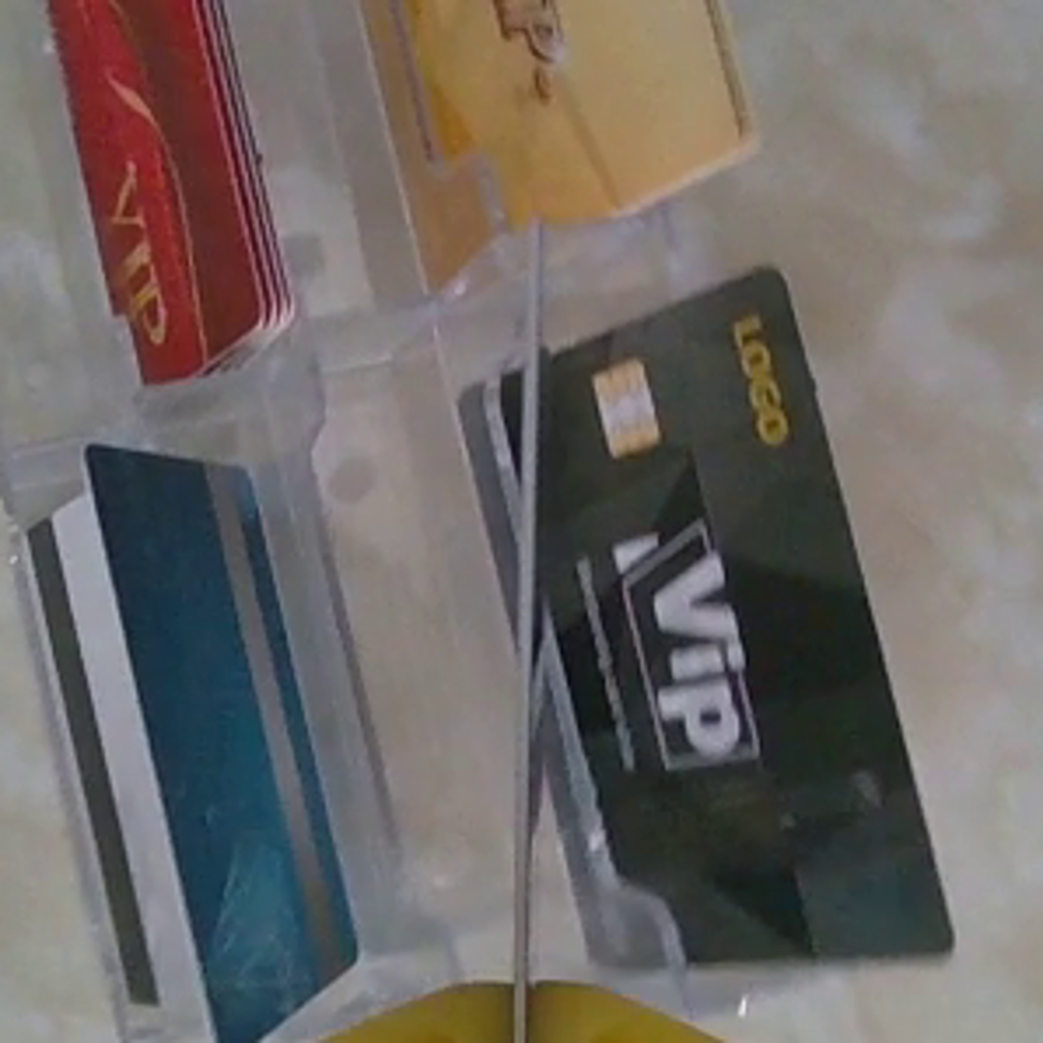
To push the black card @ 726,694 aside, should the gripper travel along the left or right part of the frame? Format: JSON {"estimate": "right"}
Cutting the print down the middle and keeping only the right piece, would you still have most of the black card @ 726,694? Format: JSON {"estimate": "yes"}
